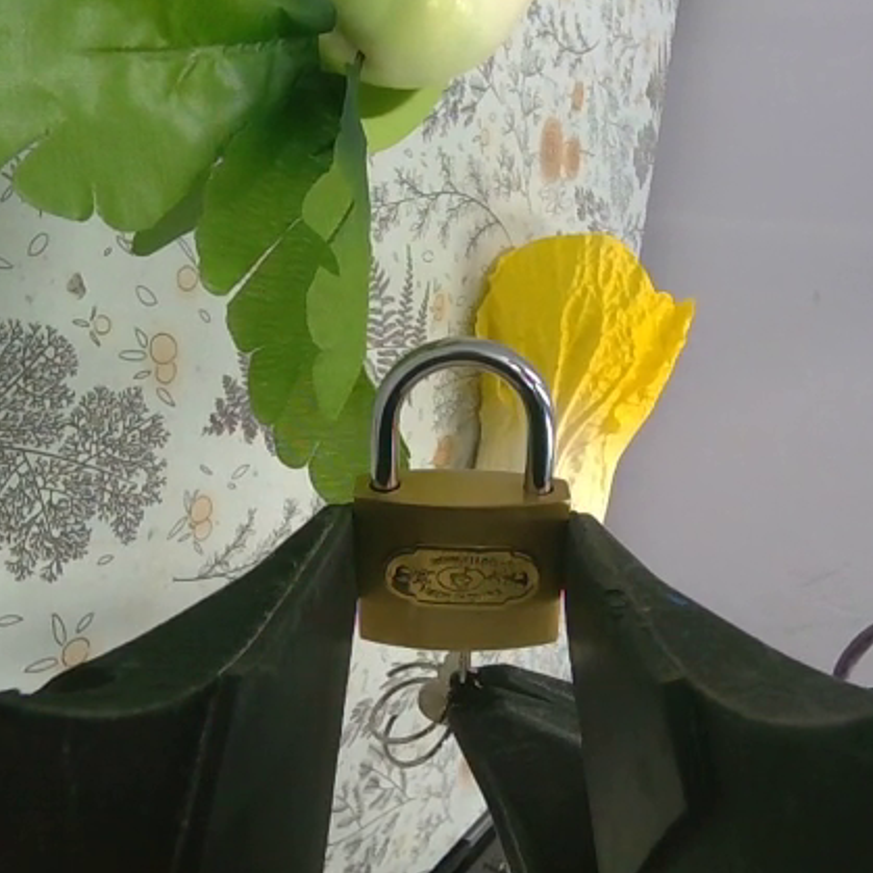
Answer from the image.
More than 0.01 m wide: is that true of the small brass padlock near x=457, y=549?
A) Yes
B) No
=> A) Yes
